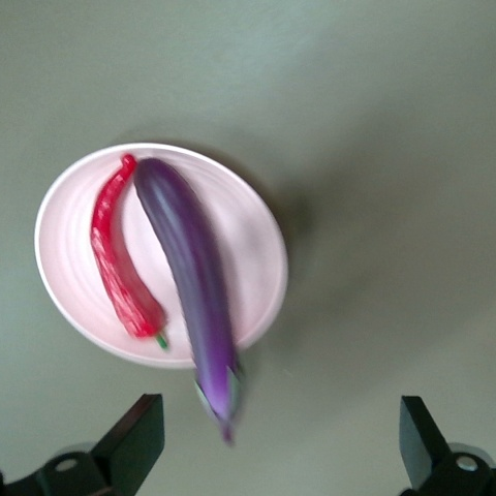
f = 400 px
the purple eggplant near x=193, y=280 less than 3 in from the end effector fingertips no
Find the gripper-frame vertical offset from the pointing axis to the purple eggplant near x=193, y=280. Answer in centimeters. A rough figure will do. up by 3 cm
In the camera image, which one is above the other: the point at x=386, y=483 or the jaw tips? the jaw tips
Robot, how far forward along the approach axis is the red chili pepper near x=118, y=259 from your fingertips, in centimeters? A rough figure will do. approx. 17 cm
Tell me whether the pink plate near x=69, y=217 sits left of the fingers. yes
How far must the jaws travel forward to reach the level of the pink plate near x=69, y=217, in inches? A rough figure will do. approx. 7 in
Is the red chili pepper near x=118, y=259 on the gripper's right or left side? left
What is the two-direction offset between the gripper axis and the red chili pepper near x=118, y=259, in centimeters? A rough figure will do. left by 15 cm, then up by 4 cm
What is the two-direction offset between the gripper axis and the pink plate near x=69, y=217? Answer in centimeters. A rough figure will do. left by 19 cm, then up by 8 cm
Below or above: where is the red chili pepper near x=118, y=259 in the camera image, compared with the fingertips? above
